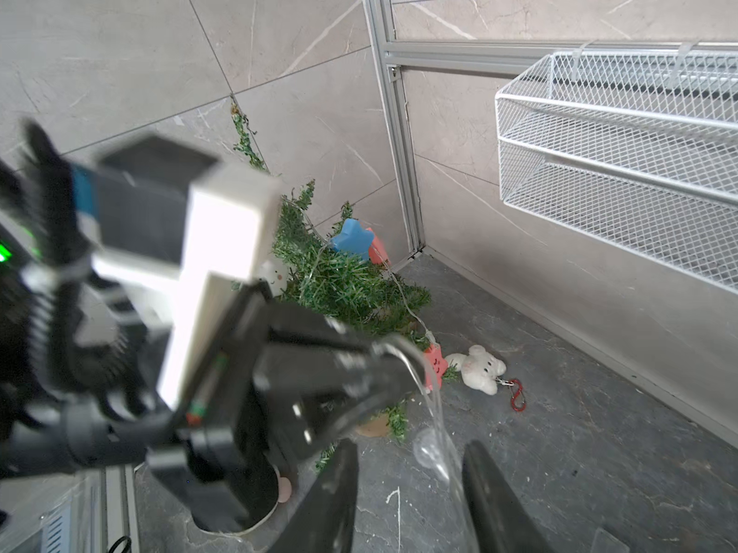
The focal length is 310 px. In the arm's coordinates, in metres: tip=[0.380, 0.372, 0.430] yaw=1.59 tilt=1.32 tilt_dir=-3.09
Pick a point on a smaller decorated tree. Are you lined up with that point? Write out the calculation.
Smaller decorated tree: at (337, 283)
Going straight down, the gripper lands: below the picture
Offset right in the picture ≈ -0.097 m
Offset up in the picture ≈ 0.202 m
Picture right, in the arm's axes = (cos(yaw), sin(yaw)) = (cos(1.59), sin(1.59)) = (-0.019, 1.000)
Picture up, in the arm's axes = (-sin(yaw), cos(yaw)) = (-1.000, -0.019)
Move = offset right * picture right + offset up * picture up = -0.097 * (-0.019, 1.000) + 0.202 * (-1.000, -0.019) = (-0.200, -0.101) m
Goal = tip + move = (0.380, 0.372) + (-0.200, -0.101) = (0.180, 0.271) m
Length of the move = sqrt((-0.200)^2 + (-0.101)^2) = 0.224 m
Lined up (within 0.02 m)? 0.224 >= 0.02, so no
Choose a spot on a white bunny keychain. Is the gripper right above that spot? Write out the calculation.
White bunny keychain: at (481, 368)
Going straight down, the gripper lands: below the picture
Offset right in the picture ≈ 0.064 m
Offset up in the picture ≈ 0.256 m
Picture right, in the arm's axes = (cos(yaw), sin(yaw)) = (cos(1.59), sin(1.59)) = (-0.019, 1.000)
Picture up, in the arm's axes = (-sin(yaw), cos(yaw)) = (-1.000, -0.019)
Move = offset right * picture right + offset up * picture up = 0.064 * (-0.019, 1.000) + 0.256 * (-1.000, -0.019) = (-0.257, 0.059) m
Goal = tip + move = (0.380, 0.372) + (-0.257, 0.059) = (0.123, 0.431) m
Length of the move = sqrt((-0.257)^2 + 0.059^2) = 0.264 m
Lined up (within 0.02 m)? 0.264 >= 0.02, so no
